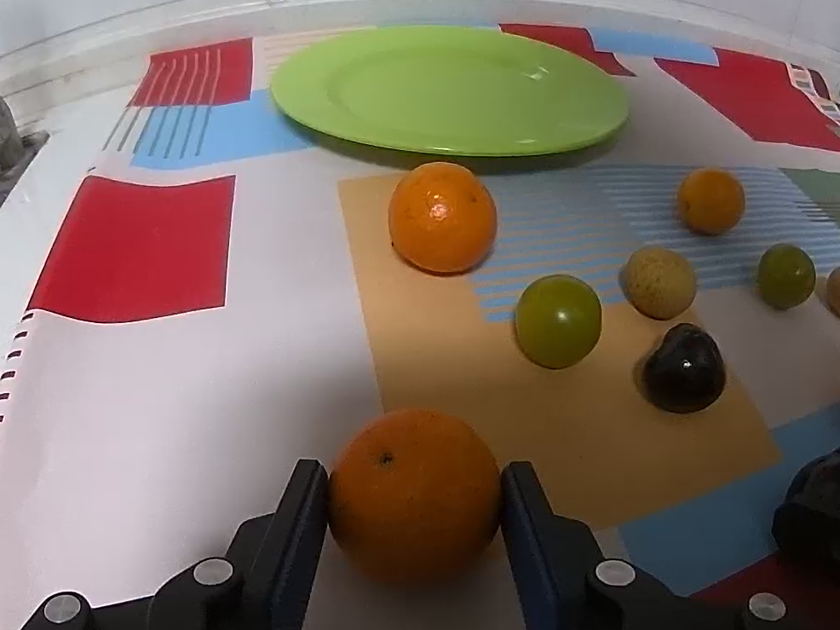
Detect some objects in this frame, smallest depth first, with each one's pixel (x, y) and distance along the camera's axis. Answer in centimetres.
- green round fruit: [558, 319]; 15.3 cm
- yellow-brown round fruit: [660, 283]; 17.0 cm
- green round fruit: [786, 274]; 17.7 cm
- green plate: [463, 91]; 30.5 cm

